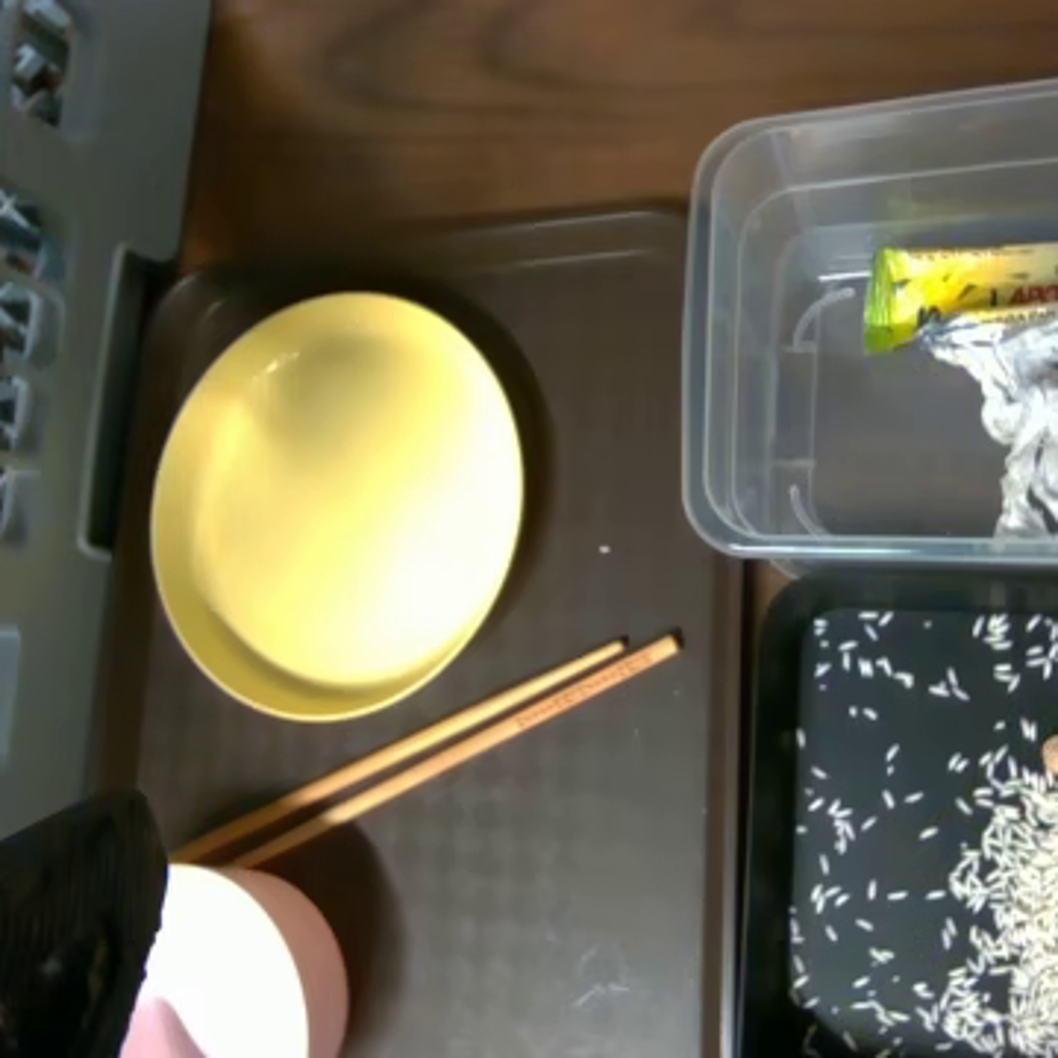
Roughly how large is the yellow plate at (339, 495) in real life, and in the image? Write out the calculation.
Real size ≈ 18.5 cm
Edge pixels: (336, 295), (336, 718)
Apparent size = 718 − 295 = 423 px
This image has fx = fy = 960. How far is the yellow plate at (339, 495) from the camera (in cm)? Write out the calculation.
Depth = focal length × real size / apparent size = 960 × 18.5 / 423 = 42.0 cm
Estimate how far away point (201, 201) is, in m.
0.487
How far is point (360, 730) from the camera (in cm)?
40.9
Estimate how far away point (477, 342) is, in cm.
41.9
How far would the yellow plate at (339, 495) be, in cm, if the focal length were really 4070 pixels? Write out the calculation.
Depth = focal length × real size / apparent size = 4070 × 18.5 / 423 = 178.0 cm
